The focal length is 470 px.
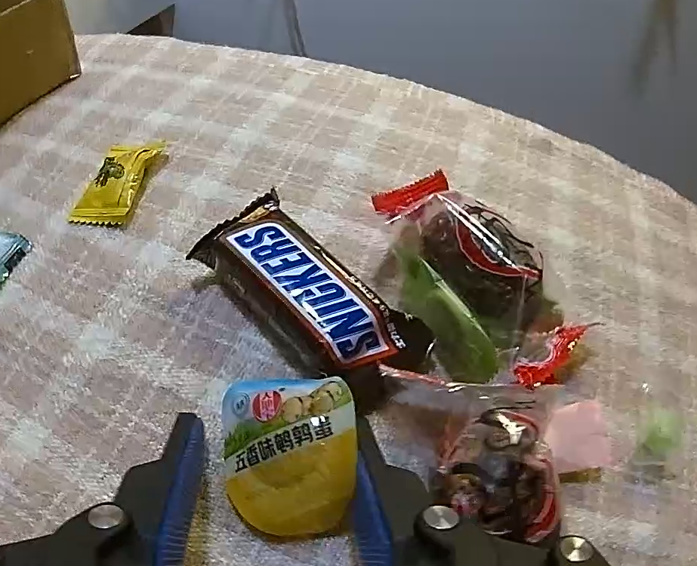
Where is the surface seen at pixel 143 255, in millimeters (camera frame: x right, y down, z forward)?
(-73, -11, 155)

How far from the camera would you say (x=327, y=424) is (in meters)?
0.10

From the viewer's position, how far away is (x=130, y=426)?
4.62 inches

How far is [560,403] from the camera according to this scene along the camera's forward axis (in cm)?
14.1

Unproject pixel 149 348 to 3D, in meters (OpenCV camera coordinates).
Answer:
(-0.061, 0.020, 0.134)

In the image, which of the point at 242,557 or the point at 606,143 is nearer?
the point at 242,557

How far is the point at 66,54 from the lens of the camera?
21.5 cm

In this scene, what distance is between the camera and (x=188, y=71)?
0.773 ft

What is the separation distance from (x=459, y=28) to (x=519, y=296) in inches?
21.84

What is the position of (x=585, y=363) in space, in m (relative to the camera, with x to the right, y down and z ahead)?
(0.087, 0.027, 0.151)

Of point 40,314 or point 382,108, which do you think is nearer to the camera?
point 40,314

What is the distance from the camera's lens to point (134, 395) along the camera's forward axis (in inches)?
4.85

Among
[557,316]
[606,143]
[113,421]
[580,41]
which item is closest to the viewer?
[113,421]

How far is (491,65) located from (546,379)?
0.57 m

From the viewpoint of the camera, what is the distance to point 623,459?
0.428ft

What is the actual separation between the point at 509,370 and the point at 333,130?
0.14m

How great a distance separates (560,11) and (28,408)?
0.66 metres

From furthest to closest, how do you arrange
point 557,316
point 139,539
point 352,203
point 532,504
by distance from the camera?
1. point 352,203
2. point 557,316
3. point 532,504
4. point 139,539

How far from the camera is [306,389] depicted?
0.370 feet

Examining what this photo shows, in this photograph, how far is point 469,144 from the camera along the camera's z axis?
0.22m

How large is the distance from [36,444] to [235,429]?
2.47 inches

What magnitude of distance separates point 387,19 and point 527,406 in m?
0.61

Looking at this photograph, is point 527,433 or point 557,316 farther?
point 557,316
